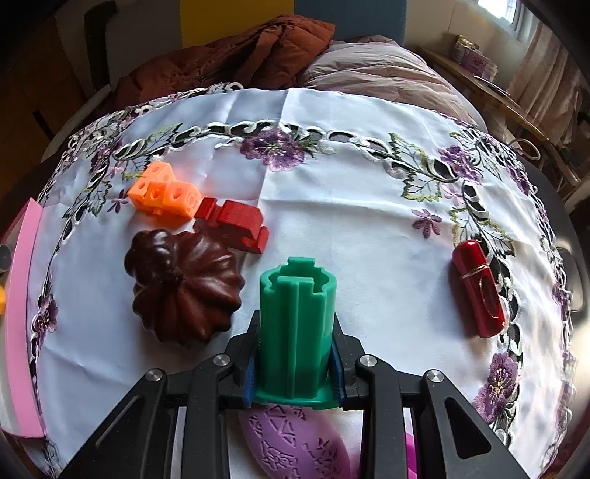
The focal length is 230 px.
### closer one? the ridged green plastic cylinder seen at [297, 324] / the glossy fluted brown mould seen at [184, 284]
ridged green plastic cylinder

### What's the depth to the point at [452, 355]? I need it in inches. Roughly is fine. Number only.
4

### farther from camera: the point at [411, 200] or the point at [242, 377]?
point at [411, 200]

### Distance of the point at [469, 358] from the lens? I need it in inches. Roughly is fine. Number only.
4

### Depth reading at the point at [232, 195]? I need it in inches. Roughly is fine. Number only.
6

